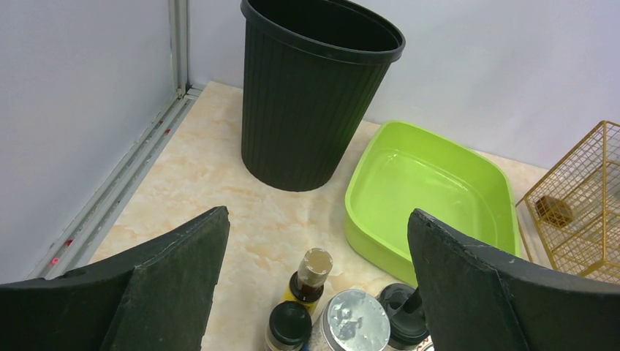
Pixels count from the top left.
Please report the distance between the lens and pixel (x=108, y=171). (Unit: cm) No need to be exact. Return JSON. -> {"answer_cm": 54}
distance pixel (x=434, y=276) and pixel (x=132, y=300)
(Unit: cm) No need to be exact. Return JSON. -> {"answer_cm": 10}
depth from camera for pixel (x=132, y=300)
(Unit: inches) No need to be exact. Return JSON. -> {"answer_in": 3}
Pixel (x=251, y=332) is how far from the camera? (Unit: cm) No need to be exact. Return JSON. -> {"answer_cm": 38}
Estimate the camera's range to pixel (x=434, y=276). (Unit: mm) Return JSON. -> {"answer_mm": 114}
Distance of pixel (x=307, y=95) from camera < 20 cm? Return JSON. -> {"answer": false}
